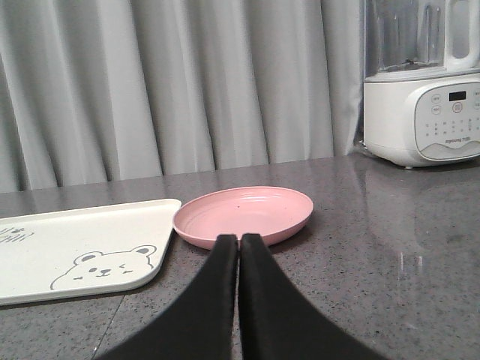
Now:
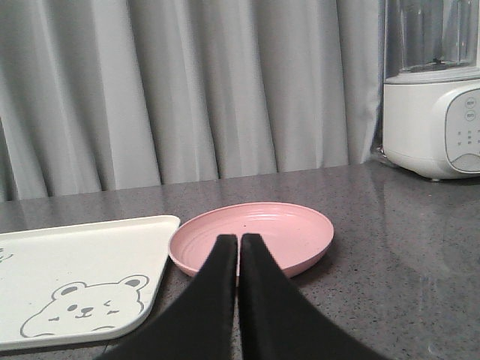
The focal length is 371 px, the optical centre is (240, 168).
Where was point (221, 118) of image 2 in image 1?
[217, 114]
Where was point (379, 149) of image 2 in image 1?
[361, 142]
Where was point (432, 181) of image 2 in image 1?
[405, 168]
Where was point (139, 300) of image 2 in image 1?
[149, 263]
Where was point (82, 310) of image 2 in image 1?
[101, 271]
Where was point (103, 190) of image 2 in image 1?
[109, 180]
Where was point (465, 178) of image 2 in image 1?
[434, 166]
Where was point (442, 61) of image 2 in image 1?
[414, 61]
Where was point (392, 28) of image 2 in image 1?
[371, 32]
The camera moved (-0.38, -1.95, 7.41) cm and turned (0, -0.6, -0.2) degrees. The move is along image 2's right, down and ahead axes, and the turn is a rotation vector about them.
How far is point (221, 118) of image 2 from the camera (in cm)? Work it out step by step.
Same point in image 1: (217, 114)
Lens distortion: small
Corrected for the turn = (217, 114) rotated by (0, 0.6, 0.2) degrees = (221, 114)
Shift in y = 114 - 118 = -4 px, too small to triangulate
Depth by eye ~ 81.1 cm
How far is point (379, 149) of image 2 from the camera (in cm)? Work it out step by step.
Same point in image 1: (361, 142)
Lens distortion: small
Corrected for the turn = (361, 142) rotated by (0, 0.6, 0.2) degrees = (365, 142)
Shift in x = 365 - 379 = -14 px
Pixels from centre = 365 - 240 = 125 px
Depth = (focal length * move right - pixels from centre * move ahead) / shift = (371 * (-0.38) - 125 * 7.41) / (-14) = (-140.98 - 926.25) / (-14) = -1067.23 / (-14) = 76.2 cm
